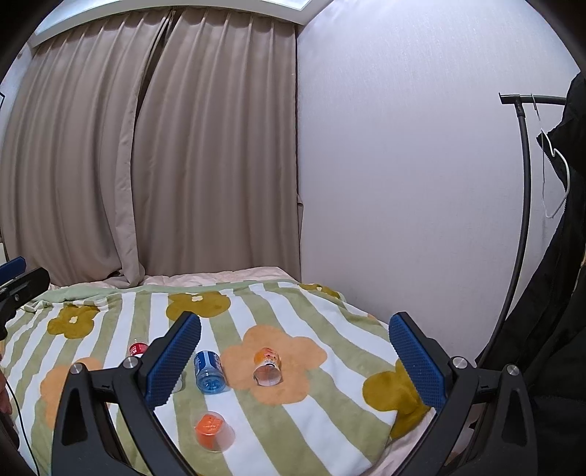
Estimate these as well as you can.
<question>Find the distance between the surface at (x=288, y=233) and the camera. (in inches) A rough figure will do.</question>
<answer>Approximately 54in</answer>
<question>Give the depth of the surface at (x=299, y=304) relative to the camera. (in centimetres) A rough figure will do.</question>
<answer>Approximately 74cm</answer>
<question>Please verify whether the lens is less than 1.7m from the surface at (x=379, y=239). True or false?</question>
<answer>True</answer>
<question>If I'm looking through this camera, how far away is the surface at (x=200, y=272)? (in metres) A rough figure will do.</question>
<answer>Approximately 1.21m</answer>
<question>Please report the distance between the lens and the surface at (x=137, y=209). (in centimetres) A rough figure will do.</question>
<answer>Approximately 98cm</answer>
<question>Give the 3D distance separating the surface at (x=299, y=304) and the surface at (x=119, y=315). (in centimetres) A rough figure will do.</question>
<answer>Approximately 67cm</answer>
